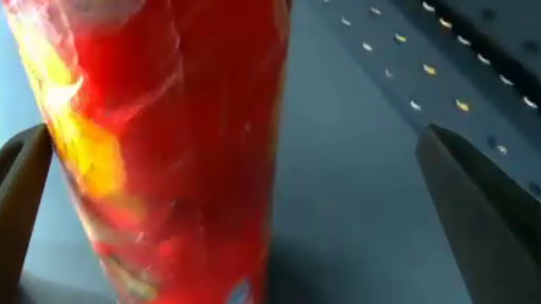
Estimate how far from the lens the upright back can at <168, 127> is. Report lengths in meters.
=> 0.097
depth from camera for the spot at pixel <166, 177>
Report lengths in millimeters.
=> 108
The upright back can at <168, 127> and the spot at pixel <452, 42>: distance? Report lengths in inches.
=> 7.2
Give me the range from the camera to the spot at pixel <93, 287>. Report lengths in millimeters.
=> 210
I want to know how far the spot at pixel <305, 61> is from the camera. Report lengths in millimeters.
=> 302
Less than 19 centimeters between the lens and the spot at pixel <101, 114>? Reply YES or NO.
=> YES.
